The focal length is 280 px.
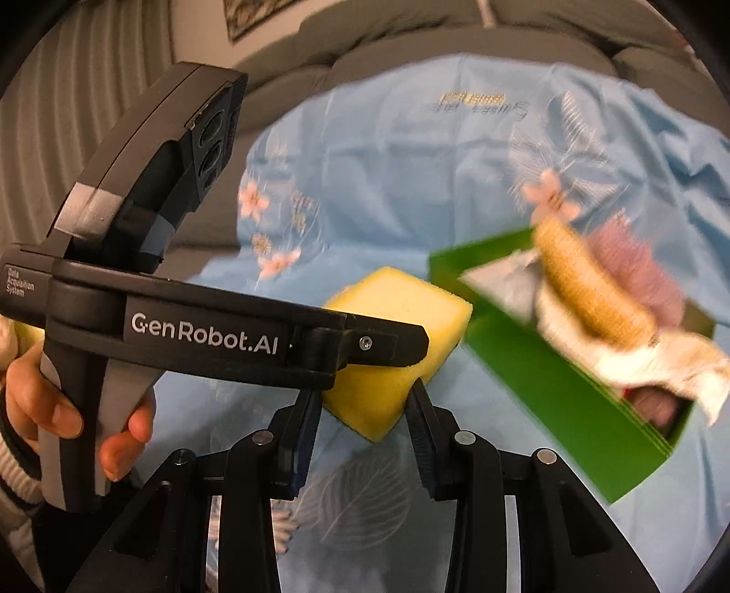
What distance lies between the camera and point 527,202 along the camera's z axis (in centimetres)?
31.5

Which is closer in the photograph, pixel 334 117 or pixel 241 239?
pixel 334 117

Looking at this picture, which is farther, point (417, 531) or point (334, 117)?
point (334, 117)

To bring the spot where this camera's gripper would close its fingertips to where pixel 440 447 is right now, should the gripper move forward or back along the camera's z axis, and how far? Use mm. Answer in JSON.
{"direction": "back", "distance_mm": 55}

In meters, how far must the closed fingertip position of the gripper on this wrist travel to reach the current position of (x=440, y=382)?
0.12

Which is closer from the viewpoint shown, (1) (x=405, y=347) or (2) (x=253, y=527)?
(2) (x=253, y=527)

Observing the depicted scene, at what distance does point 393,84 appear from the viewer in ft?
1.23

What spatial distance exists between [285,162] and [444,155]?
1.143ft

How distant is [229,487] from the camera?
52 millimetres

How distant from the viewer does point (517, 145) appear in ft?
0.98

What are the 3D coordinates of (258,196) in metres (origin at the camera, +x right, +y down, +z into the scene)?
(-0.237, -0.261, 0.570)

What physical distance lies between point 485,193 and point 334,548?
16.82 inches

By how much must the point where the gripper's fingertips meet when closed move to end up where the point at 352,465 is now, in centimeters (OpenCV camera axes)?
(-0.9, 7.2, 4.8)

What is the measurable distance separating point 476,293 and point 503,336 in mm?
41

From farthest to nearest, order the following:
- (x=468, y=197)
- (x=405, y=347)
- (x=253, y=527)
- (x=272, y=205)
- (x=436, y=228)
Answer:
(x=272, y=205)
(x=436, y=228)
(x=468, y=197)
(x=405, y=347)
(x=253, y=527)

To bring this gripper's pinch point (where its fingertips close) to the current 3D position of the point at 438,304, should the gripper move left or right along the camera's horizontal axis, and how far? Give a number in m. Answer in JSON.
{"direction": "right", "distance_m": 0.036}

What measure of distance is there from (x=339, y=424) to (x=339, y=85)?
0.72 m

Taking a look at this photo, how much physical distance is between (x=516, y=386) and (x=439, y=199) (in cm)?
30.2

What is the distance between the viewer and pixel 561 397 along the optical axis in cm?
14.4

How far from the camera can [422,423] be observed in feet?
0.28

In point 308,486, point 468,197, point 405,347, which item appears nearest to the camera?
point 405,347

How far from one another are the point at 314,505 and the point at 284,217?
1.812 ft

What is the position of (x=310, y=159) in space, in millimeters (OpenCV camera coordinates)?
(-104, -303, 496)

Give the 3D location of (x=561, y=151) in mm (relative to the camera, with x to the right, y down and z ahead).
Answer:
(266, -214, 261)

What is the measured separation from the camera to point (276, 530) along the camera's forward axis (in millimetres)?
136

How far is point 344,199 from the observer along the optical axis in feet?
1.60

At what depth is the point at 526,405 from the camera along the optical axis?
7.36 inches
